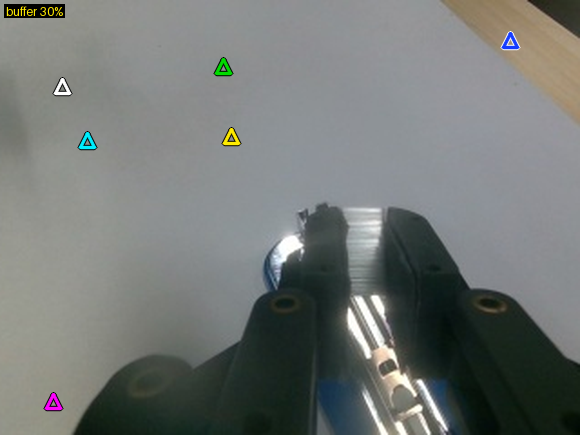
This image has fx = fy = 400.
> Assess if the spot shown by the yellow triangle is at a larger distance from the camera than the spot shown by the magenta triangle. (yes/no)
Yes
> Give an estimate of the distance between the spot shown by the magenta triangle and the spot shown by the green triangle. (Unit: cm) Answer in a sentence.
As the crow flies, the spot shown by the magenta triangle to the spot shown by the green triangle is 22.9 centimetres.
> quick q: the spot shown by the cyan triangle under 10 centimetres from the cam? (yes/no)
No
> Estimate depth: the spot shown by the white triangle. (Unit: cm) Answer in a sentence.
The spot shown by the white triangle is at a depth of 29.8 centimetres.
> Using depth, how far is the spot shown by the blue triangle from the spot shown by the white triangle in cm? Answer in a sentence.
distance from the spot shown by the blue triangle to the spot shown by the white triangle is roughly 35.4 centimetres
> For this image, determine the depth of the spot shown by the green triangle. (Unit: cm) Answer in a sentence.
The z-distance from the camera to the spot shown by the green triangle is 29.4 centimetres.
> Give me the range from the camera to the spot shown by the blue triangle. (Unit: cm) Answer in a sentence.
Seen from the camera, the spot shown by the blue triangle lies at a depth of 31.6 centimetres.
